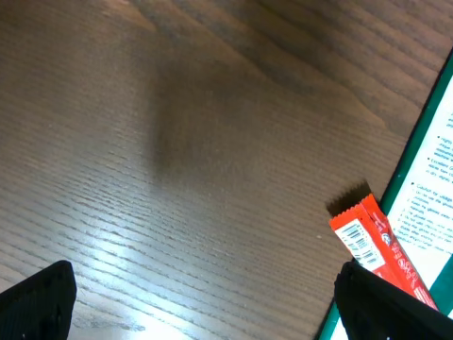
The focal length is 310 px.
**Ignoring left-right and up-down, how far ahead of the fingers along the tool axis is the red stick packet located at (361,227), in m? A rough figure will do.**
0.09

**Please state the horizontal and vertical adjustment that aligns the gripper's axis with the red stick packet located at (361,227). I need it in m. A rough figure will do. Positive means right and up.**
0.10, -0.04

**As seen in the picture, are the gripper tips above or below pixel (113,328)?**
above

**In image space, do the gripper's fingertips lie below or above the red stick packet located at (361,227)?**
below

